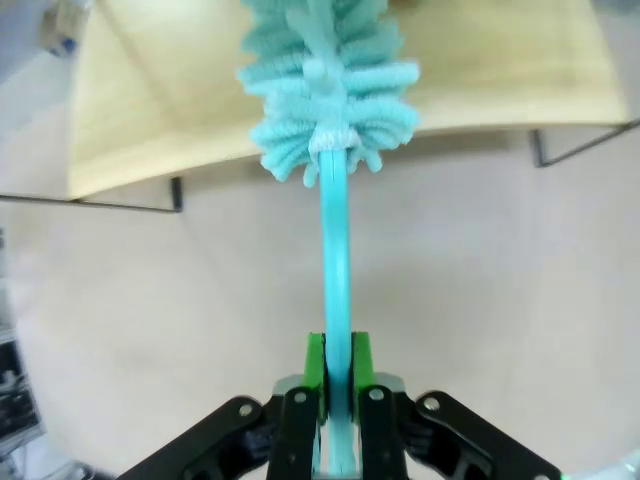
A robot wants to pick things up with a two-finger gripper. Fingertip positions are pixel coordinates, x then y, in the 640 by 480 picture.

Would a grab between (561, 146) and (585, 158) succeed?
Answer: No

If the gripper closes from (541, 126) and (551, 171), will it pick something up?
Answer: No

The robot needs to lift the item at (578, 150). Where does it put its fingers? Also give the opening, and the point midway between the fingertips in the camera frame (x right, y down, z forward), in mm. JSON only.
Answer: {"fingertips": [[580, 134], [600, 155]], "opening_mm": 34, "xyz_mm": [291, -110, 297]}

